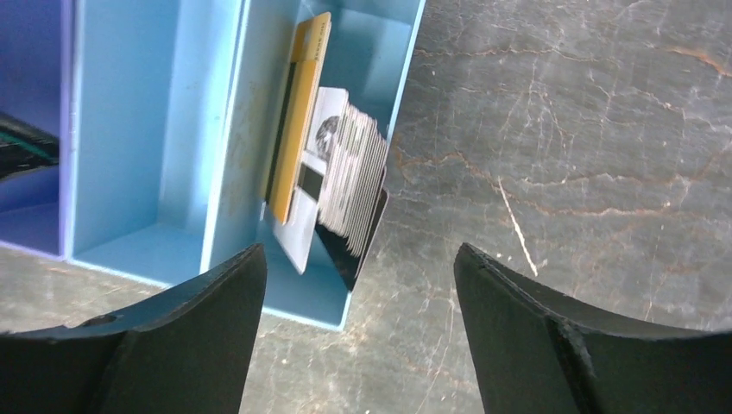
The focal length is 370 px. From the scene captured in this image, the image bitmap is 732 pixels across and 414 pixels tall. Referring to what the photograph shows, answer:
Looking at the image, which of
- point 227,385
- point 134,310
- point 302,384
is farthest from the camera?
point 302,384

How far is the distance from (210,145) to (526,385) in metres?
0.225

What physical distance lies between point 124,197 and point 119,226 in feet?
0.056

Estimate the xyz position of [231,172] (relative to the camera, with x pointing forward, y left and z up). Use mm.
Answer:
(180, 64, 17)

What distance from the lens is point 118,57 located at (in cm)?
18.8

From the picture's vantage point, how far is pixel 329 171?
16.3 centimetres

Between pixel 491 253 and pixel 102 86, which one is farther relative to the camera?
pixel 491 253

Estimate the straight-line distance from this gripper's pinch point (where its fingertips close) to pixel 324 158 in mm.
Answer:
46

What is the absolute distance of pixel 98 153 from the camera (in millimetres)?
191

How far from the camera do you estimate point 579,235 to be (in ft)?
0.769

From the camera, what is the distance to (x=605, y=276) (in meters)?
0.238

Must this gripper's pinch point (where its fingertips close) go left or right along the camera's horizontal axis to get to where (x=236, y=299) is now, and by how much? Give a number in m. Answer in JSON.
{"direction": "left", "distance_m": 0.037}

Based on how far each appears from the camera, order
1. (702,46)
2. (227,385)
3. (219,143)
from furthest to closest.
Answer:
(702,46) → (219,143) → (227,385)

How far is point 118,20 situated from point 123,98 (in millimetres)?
39

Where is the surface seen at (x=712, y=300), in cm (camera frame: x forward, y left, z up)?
(23.4, -22.0, -5.8)

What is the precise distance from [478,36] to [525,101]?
4.7cm

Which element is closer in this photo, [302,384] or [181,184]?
[181,184]

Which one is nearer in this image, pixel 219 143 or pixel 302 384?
pixel 219 143

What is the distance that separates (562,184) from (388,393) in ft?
0.617

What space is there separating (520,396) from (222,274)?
3.30 inches

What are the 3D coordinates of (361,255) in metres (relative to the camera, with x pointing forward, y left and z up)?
(0.169, 0.001, -0.021)

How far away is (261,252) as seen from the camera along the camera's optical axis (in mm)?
140

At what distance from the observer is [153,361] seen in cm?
6.9

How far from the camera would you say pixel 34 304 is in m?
0.287

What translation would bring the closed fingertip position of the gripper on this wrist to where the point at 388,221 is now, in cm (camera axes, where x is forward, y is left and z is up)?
(9.6, -1.7, 0.8)

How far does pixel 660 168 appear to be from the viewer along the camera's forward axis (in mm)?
222

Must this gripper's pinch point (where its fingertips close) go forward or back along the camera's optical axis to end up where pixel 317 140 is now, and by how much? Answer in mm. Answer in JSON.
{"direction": "forward", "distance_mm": 26}
